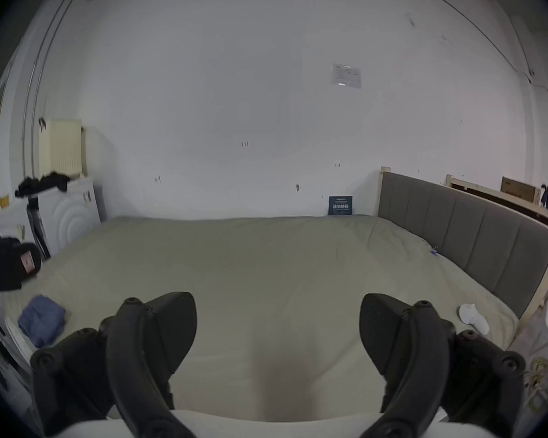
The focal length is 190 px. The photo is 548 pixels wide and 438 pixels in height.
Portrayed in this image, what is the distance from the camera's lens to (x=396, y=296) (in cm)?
47.9

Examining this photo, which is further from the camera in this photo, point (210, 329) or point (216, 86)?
point (216, 86)

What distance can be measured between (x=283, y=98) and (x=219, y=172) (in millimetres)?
628

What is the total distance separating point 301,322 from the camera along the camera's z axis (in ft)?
1.462

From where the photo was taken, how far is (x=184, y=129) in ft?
3.506

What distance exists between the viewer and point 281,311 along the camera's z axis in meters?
0.484

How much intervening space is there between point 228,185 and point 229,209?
15.9cm

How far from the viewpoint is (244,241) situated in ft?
2.932

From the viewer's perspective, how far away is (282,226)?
108.1cm

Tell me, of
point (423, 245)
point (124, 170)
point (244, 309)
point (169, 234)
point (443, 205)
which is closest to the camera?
point (244, 309)

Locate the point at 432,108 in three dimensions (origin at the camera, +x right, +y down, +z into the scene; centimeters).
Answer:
(132.3, -90.5, 102.9)

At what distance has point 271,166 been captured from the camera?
118.4cm

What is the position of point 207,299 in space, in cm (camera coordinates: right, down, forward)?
(-19.9, 24.4, 51.8)

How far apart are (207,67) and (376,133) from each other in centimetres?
125.4

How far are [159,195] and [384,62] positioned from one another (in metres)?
1.944

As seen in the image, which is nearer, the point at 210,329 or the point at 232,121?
the point at 210,329

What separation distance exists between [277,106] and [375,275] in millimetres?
1073

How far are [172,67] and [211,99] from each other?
1.405 ft

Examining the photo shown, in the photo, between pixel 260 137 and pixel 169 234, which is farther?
pixel 260 137

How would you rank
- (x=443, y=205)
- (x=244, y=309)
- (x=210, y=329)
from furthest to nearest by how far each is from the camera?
(x=443, y=205) → (x=244, y=309) → (x=210, y=329)

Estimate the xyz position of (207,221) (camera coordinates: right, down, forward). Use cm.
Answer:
(-41.9, 2.1, 115.6)

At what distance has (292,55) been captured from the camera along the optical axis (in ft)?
3.043

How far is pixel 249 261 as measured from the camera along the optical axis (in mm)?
723
